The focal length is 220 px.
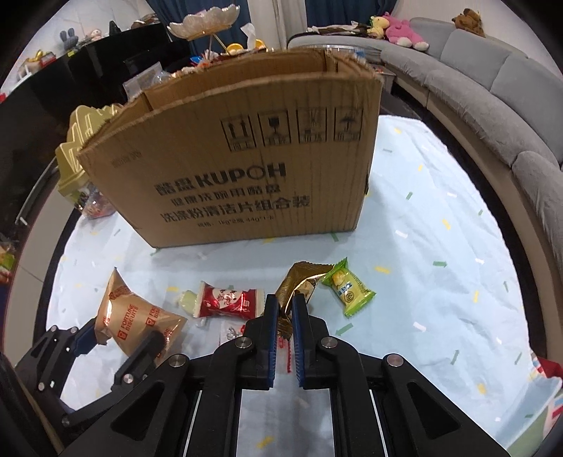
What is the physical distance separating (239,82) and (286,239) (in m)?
0.189

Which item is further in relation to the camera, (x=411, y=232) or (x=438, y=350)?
(x=411, y=232)

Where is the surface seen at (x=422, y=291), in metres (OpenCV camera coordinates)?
(0.128, 0.047, 0.169)

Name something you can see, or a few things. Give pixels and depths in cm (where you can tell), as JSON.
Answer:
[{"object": "gold wrapper", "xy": [299, 282], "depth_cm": 12.4}, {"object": "green candy", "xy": [349, 289], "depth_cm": 17.2}, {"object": "red packet", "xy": [229, 303], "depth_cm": 17.2}, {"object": "grey sofa", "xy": [493, 81]}, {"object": "box", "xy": [247, 159], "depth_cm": 13.2}]

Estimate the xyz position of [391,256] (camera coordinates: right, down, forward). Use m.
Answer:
(0.103, 0.015, 0.192)

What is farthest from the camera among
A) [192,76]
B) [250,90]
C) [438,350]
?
[192,76]

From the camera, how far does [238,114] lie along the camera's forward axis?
10.4 centimetres

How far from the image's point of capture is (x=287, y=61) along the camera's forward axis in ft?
0.580

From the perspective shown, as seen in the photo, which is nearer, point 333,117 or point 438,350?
point 333,117

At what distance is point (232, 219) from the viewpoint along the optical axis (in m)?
0.187

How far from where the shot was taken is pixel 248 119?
107 mm

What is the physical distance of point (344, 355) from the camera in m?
0.068

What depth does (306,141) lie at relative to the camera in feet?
0.400

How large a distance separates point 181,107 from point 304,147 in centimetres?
7.9

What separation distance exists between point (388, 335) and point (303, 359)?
12.3cm

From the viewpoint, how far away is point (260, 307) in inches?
7.10

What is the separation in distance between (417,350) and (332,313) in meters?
0.086

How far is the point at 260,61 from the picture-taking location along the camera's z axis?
0.575 feet
